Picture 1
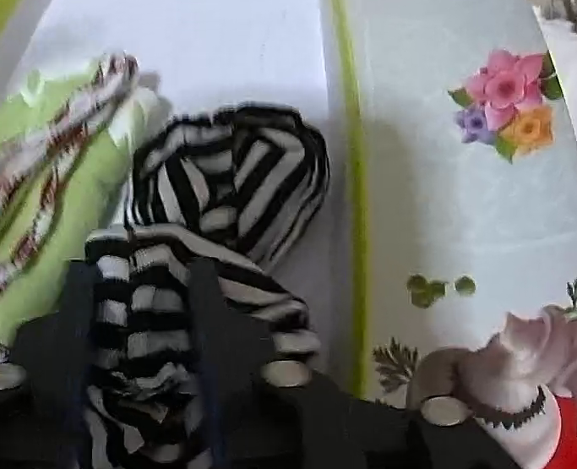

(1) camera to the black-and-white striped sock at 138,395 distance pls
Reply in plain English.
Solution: The camera's distance to the black-and-white striped sock at 138,395 comes out to 10.6 cm.
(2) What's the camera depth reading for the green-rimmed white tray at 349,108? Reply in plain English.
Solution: The distance from the camera to the green-rimmed white tray at 349,108 is 16.5 cm.
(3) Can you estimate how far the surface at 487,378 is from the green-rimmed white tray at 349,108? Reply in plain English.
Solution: The 3D distance between the green-rimmed white tray at 349,108 and the surface at 487,378 comes to 9.7 cm.
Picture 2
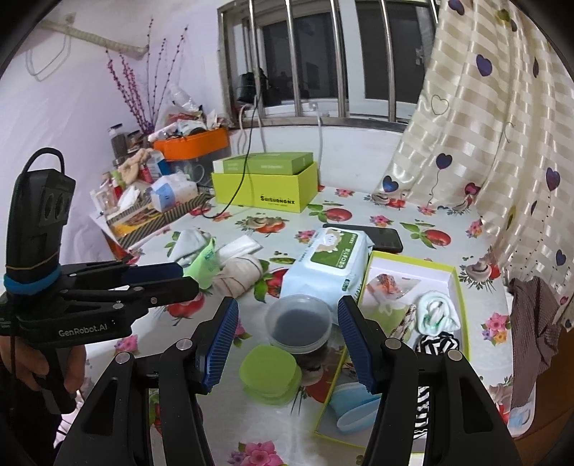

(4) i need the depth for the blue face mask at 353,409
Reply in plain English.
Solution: The blue face mask at 353,409 is at a depth of 14.2 cm.
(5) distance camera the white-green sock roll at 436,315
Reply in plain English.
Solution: The camera's distance to the white-green sock roll at 436,315 comes out to 19.4 cm.
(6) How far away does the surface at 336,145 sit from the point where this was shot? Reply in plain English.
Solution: The camera sees the surface at 336,145 at a depth of 54.3 cm.
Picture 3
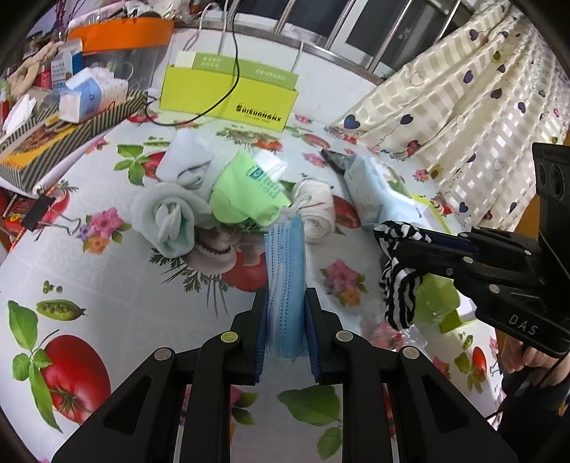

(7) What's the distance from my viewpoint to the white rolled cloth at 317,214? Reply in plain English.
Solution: The range from the camera to the white rolled cloth at 317,214 is 19.3 cm.
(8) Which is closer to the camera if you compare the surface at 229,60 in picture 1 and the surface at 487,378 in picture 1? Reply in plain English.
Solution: Measured from the camera, the closer of the surface at 229,60 in picture 1 and the surface at 487,378 in picture 1 is the surface at 487,378 in picture 1.
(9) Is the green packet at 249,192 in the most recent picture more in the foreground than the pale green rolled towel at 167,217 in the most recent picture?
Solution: No
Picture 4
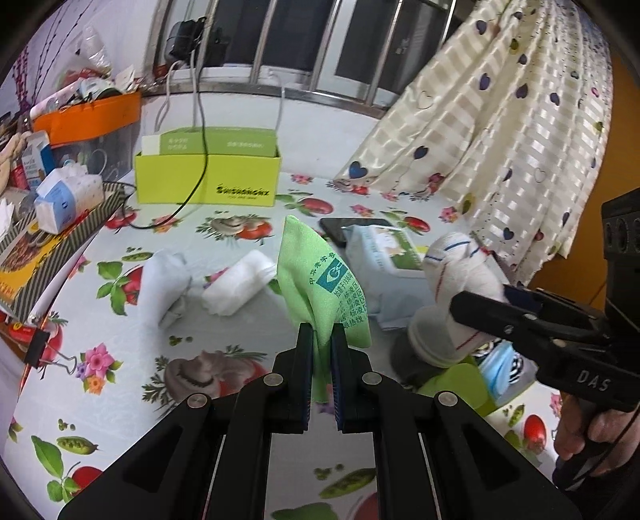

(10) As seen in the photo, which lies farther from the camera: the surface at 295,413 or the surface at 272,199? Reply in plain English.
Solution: As for the surface at 295,413 and the surface at 272,199, the farther away is the surface at 272,199.
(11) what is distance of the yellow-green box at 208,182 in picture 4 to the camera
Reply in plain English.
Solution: The estimated depth of the yellow-green box at 208,182 in picture 4 from the camera is 35.2 cm.
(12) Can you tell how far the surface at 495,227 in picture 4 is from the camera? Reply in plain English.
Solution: The surface at 495,227 in picture 4 is at a depth of 67.9 cm.
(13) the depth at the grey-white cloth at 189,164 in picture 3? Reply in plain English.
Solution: The camera sees the grey-white cloth at 189,164 in picture 3 at a depth of 17.9 cm.
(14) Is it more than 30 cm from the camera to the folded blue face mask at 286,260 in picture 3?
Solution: No
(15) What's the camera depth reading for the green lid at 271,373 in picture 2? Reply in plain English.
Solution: The green lid at 271,373 in picture 2 lies at roughly 15.8 cm from the camera.
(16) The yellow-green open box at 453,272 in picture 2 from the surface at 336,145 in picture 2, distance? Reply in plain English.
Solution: The actual distance between the yellow-green open box at 453,272 in picture 2 and the surface at 336,145 in picture 2 is close to 43.2 cm.
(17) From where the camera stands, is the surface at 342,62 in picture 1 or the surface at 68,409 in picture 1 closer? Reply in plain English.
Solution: Between the surface at 342,62 in picture 1 and the surface at 68,409 in picture 1, the one closer to the camera is the surface at 68,409 in picture 1.
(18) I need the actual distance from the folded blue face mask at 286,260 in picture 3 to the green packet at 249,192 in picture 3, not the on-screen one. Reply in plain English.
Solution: Going straight from the folded blue face mask at 286,260 in picture 3 to the green packet at 249,192 in picture 3 covers 10.5 cm.
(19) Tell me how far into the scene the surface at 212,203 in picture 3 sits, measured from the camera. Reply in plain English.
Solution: The scene depth at the surface at 212,203 in picture 3 is 17.8 cm.
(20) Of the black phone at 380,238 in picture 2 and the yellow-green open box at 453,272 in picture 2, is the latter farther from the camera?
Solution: No
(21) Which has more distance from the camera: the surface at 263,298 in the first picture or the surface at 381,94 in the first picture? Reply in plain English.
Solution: Of the surface at 381,94 in the first picture and the surface at 263,298 in the first picture, the camera is farther from the surface at 381,94 in the first picture.
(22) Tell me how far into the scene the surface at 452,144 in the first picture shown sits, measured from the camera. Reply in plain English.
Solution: The camera's distance to the surface at 452,144 in the first picture shown comes out to 19.3 cm.
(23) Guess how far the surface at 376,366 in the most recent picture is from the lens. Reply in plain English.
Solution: From where the picture was taken, the surface at 376,366 in the most recent picture is about 22.2 cm away.
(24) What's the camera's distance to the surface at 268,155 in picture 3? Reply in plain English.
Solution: The surface at 268,155 in picture 3 has a depth from the camera of 26.3 cm.
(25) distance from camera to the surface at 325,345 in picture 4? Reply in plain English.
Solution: The surface at 325,345 in picture 4 sits 10.4 cm from the camera.
